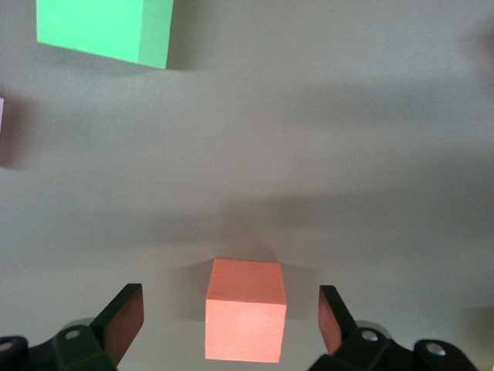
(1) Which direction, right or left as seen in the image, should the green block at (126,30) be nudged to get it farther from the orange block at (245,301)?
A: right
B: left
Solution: B
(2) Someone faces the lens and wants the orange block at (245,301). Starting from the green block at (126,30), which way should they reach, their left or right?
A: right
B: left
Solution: B
